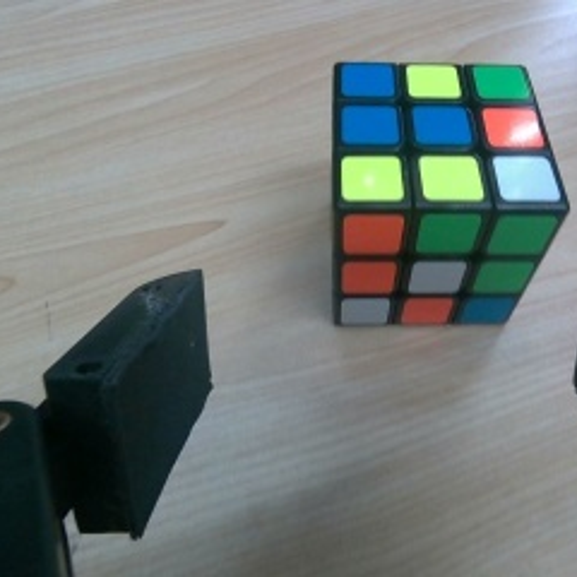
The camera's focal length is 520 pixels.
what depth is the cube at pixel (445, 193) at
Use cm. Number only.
12.3

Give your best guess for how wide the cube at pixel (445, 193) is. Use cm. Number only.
5.5

